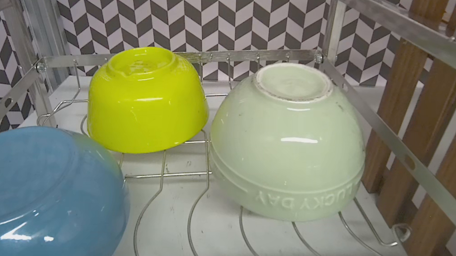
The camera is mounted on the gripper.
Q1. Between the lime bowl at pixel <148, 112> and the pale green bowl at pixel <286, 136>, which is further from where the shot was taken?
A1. the lime bowl

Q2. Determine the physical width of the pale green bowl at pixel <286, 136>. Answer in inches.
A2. 4.0in

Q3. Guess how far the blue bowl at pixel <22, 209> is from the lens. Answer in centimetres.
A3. 15.5cm

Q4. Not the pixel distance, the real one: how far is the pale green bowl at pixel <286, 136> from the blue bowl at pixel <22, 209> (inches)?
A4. 6.1in

